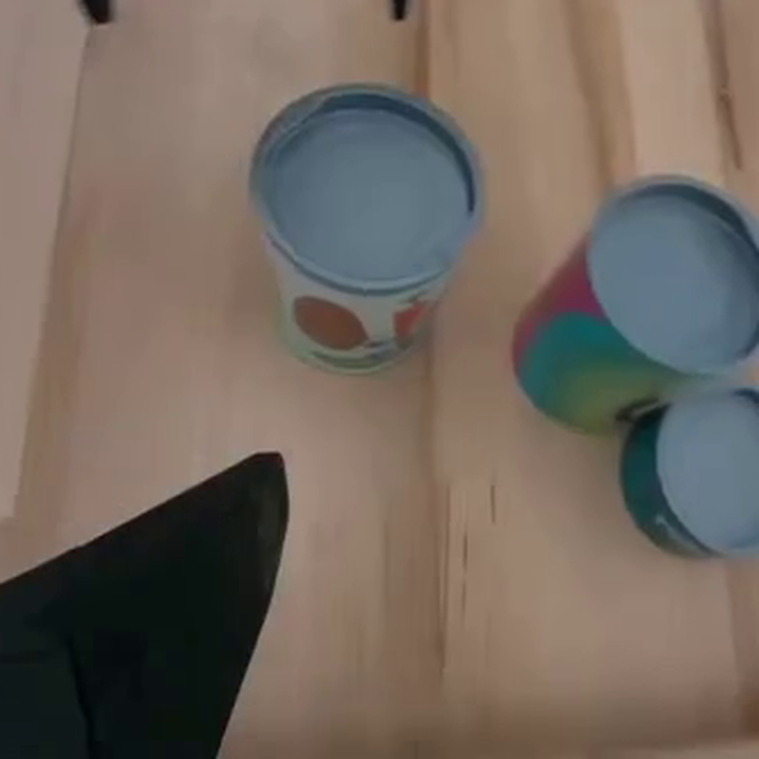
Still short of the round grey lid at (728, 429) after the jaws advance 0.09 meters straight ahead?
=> Yes.
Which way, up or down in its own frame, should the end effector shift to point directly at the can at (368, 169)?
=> Up.
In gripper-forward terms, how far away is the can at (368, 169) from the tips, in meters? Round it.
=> About 0.12 meters.
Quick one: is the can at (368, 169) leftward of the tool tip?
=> Yes.
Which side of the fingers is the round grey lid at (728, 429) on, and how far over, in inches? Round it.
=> 3 inches to the right.
